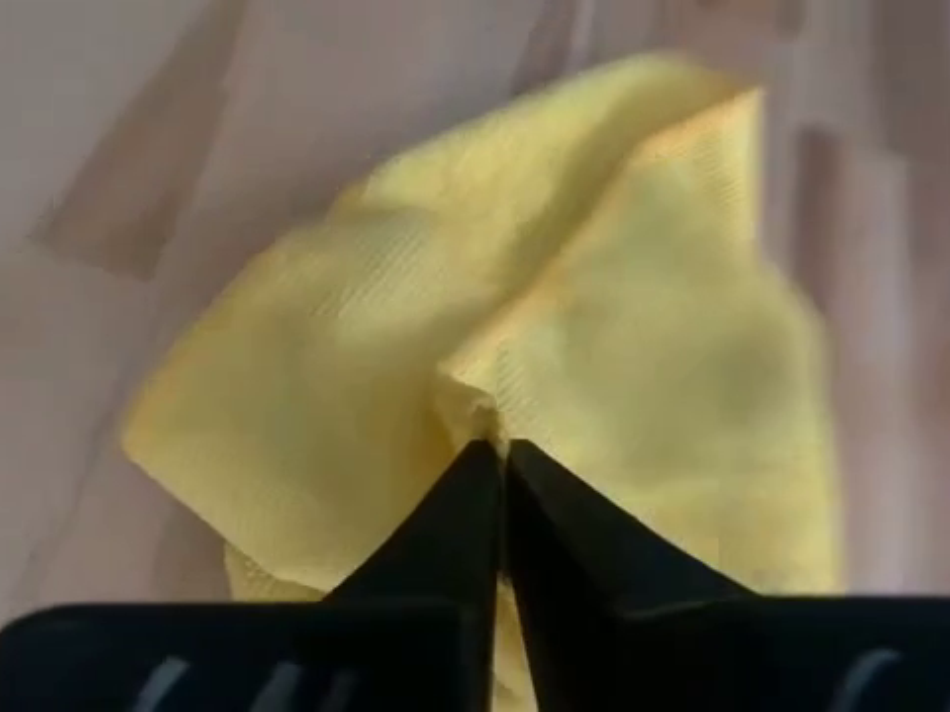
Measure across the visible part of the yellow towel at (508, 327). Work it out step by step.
Physical span ≈ 16.6 cm
Endpoints: (189, 332), (814, 323)
Apparent span = √((814 − 189)² + (332 − 323)²) = 625 px
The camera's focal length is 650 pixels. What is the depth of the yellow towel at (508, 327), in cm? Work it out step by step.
Depth = focal length × physical span ÷ apparent span = 650 × 16.6 ÷ 625 = 17.3 cm
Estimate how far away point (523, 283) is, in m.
0.164
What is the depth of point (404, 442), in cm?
14.5
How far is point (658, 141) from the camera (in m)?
0.174
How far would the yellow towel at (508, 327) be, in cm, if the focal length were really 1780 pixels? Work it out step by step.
Depth = focal length × physical span ÷ apparent span = 1780 × 16.6 ÷ 625 = 47.3 cm
